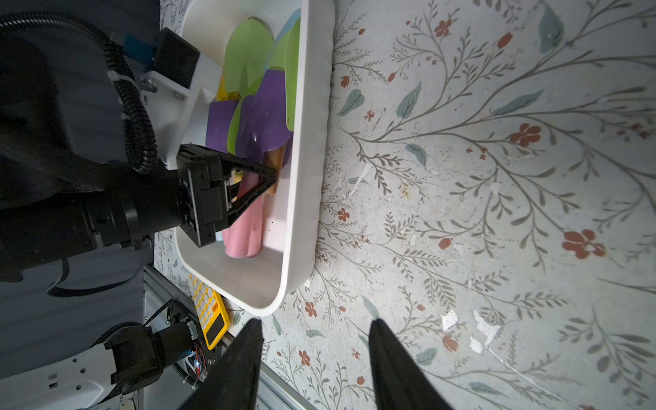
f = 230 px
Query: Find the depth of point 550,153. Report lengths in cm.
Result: It's roughly 15.8 centimetres from the lens.
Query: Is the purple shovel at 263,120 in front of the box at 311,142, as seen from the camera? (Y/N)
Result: N.
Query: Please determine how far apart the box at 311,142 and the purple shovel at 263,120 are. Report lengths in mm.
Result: Best guess: 78 millimetres.
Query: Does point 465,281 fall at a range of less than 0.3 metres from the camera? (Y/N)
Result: Y.
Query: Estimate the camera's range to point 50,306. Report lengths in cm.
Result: I'd say 52.0 centimetres.
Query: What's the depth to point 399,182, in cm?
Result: I'd estimate 22.0 centimetres.
